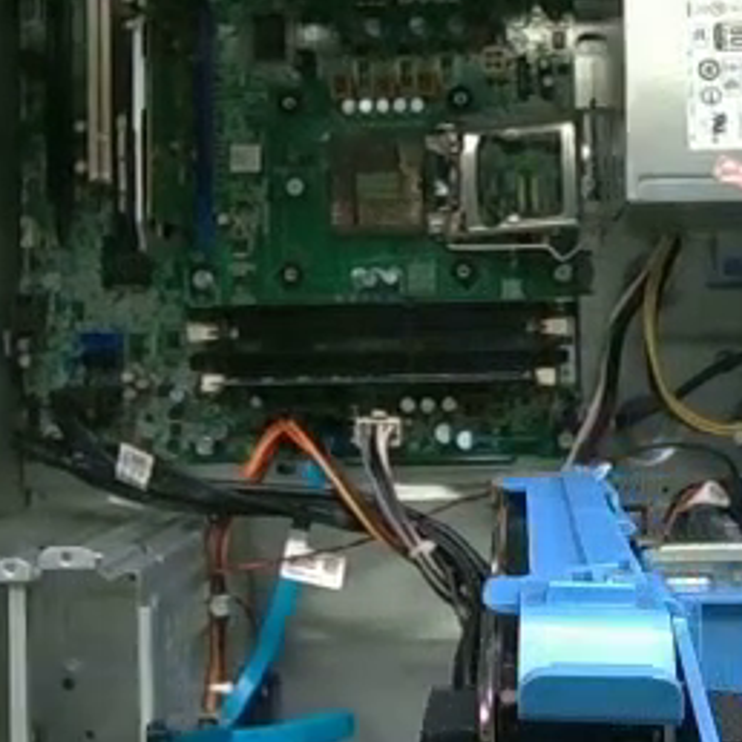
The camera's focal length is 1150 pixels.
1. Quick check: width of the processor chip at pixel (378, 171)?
39 millimetres
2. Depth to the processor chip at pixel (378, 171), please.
493 millimetres
